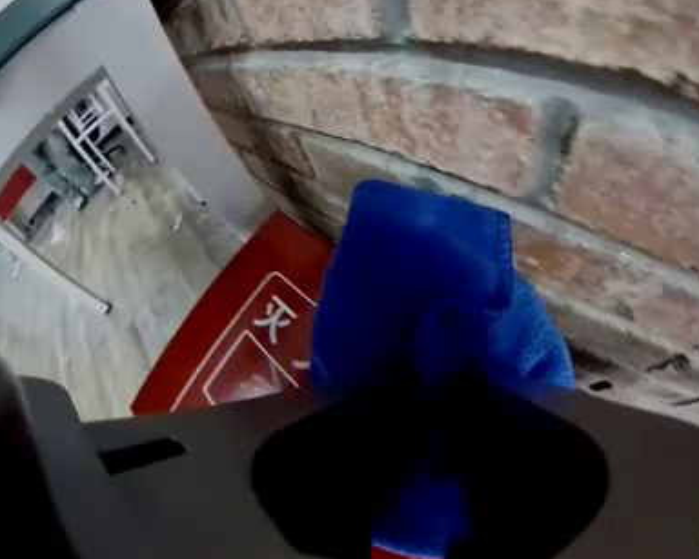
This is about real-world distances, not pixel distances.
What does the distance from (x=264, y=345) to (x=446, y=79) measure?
15.7cm

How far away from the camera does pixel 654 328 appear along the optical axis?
0.091 metres

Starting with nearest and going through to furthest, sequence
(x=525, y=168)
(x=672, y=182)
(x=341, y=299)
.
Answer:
1. (x=672, y=182)
2. (x=525, y=168)
3. (x=341, y=299)

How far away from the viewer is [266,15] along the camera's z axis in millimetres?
110

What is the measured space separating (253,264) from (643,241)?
0.689 feet

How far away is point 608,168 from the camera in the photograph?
0.057 m

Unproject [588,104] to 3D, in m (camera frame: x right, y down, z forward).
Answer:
(0.064, -0.048, 0.047)

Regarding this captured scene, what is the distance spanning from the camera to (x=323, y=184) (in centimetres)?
23.7

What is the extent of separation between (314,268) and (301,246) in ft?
0.065

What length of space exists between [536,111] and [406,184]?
90 mm

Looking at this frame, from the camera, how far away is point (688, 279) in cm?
5.7

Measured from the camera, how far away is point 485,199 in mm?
113

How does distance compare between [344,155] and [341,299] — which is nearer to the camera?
[341,299]

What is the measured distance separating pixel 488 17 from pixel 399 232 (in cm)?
8.5

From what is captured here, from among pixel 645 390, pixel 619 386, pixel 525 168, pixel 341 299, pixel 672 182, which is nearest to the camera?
pixel 672 182

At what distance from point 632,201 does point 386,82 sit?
0.352ft

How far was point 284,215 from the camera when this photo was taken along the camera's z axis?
19.7 centimetres

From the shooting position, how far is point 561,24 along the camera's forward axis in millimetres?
36

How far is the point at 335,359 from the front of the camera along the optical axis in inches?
4.67

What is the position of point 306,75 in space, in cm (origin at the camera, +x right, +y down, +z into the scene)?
(-3.0, -10.8, 12.9)

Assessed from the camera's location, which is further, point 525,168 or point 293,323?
point 293,323

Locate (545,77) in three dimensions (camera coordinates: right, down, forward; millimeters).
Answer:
(52, -57, 51)
